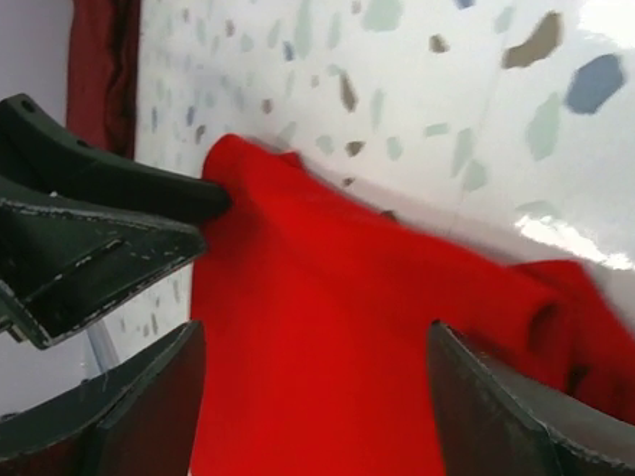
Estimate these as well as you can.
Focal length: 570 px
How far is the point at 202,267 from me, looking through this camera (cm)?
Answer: 31.1 cm
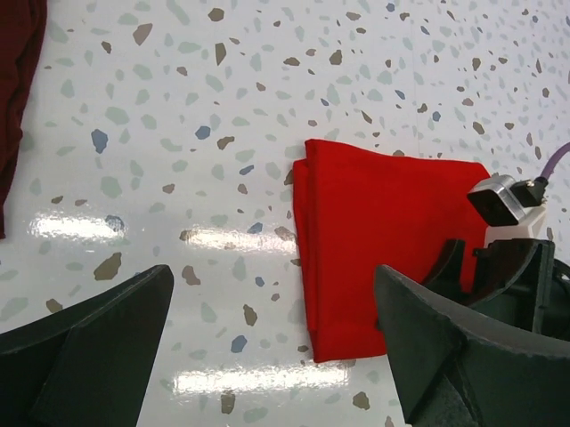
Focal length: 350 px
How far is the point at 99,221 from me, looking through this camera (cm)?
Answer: 28.2 cm
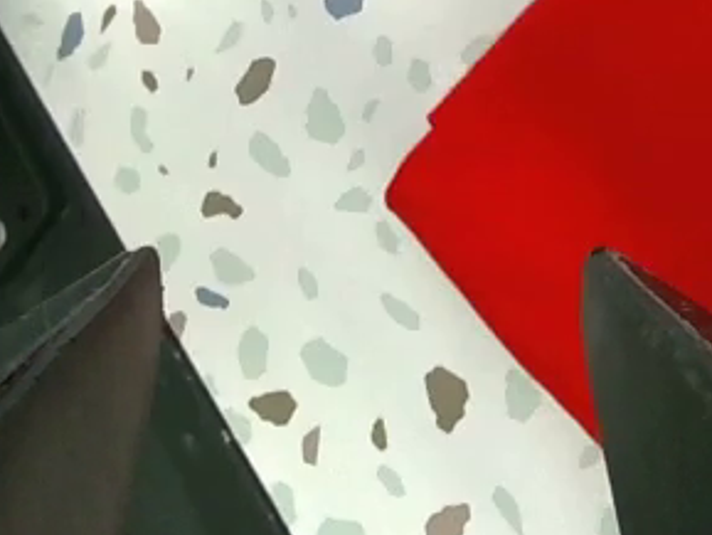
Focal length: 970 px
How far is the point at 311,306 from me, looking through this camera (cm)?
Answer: 33.2 cm
